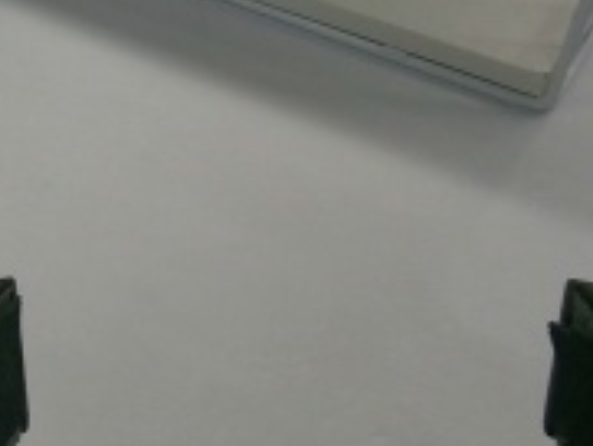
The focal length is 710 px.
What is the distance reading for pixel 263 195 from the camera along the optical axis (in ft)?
0.81

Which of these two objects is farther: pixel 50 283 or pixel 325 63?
pixel 325 63

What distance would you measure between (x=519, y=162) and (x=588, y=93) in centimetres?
4.6

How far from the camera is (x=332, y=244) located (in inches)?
9.20

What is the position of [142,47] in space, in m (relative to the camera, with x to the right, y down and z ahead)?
(-0.064, -0.072, 0.294)

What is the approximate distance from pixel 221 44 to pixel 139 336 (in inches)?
5.41

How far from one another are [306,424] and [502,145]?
12.8 centimetres

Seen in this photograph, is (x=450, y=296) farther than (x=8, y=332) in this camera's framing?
Yes

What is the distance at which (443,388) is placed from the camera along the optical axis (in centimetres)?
20.3

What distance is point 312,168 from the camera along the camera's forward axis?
0.833 feet

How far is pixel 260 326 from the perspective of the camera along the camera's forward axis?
0.21 m

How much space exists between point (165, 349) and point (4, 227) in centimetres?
7.6

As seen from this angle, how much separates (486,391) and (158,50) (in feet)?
0.60

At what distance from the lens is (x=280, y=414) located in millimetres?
196

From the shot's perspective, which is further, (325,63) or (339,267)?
(325,63)

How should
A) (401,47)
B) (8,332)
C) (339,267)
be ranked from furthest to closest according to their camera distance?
(401,47)
(339,267)
(8,332)

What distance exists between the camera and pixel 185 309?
21.6 cm

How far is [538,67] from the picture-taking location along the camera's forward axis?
26.9 centimetres

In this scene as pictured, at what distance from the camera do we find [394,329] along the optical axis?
214 millimetres

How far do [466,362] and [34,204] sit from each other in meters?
0.15

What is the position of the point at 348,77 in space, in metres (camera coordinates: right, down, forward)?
(0.019, -0.056, 0.284)

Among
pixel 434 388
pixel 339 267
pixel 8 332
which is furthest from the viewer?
pixel 339 267

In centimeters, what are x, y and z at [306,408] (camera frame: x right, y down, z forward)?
(0.2, 5.2, 19.8)
